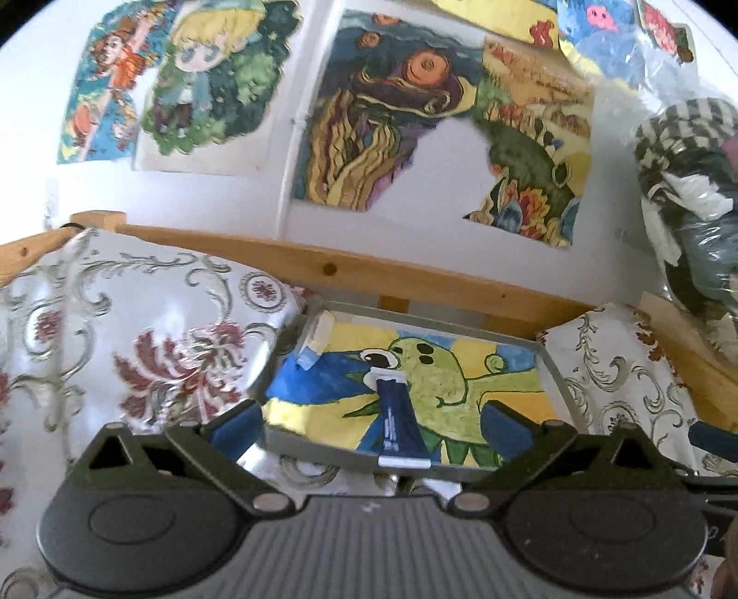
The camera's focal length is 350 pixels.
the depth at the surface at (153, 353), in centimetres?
28.4 cm, roughly.
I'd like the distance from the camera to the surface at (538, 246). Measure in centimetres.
About 57.8 cm.
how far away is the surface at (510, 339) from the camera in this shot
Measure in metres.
Maybe 0.499 m.
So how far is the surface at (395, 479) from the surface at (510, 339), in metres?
0.302 m
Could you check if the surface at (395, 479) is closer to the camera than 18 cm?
no
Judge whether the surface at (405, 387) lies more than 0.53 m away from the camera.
no
